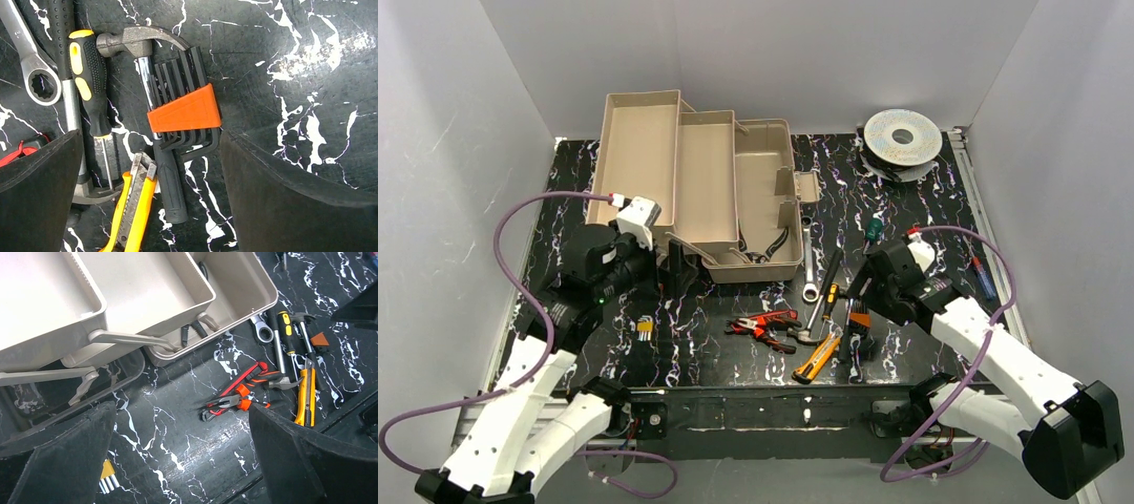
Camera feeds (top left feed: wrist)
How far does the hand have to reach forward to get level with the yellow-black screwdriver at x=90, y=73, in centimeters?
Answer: Something like 7.0 cm.
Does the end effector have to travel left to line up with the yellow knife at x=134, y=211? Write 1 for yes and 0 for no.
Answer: 1
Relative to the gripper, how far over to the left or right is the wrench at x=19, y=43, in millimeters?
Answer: 107 mm left, approximately.
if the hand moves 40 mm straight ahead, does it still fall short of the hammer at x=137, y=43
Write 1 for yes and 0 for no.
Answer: 1
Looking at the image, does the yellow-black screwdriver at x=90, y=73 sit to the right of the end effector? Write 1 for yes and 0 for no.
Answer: 0
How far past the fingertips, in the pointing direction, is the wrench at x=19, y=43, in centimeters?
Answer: About 10.9 cm, forward only.
